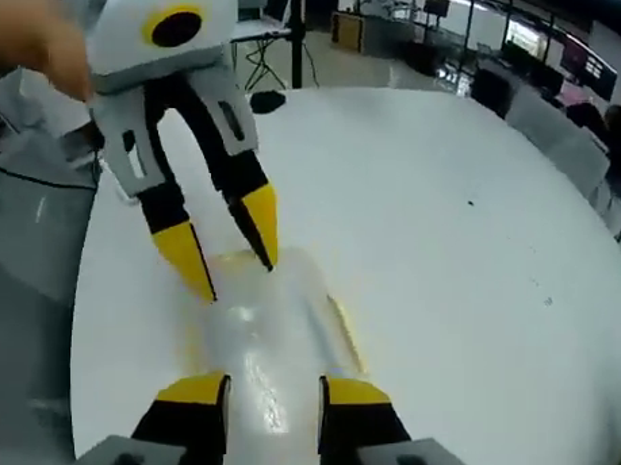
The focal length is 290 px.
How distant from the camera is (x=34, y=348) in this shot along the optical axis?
0.178m

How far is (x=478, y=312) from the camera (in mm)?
294

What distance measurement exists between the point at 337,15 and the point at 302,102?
184.02 inches

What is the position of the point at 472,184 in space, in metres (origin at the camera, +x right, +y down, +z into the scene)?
(0.310, -0.089, 0.472)

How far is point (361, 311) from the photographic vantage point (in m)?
0.285

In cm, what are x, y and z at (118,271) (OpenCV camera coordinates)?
(-22.3, 4.6, 27.8)

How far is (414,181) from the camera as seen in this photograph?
0.448 metres

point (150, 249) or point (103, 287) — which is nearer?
point (103, 287)

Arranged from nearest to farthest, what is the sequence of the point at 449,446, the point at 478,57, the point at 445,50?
1. the point at 449,446
2. the point at 478,57
3. the point at 445,50

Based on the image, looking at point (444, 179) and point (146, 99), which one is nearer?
point (146, 99)

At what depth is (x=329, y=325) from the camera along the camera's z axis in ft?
0.889

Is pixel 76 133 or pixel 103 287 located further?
pixel 76 133

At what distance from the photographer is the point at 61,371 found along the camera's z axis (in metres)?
0.198

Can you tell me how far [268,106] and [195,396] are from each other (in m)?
0.593

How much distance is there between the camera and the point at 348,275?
1.030 ft

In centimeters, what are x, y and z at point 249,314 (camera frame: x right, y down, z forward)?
(-5.8, 8.1, 26.7)

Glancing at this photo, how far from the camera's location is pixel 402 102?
0.710 meters

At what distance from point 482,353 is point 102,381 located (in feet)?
1.309

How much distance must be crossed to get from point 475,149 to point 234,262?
60.1cm

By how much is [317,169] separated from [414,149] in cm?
22.6

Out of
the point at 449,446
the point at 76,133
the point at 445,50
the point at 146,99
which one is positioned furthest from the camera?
the point at 445,50

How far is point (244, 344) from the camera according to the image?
24.6cm

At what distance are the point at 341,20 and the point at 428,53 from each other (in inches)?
60.20
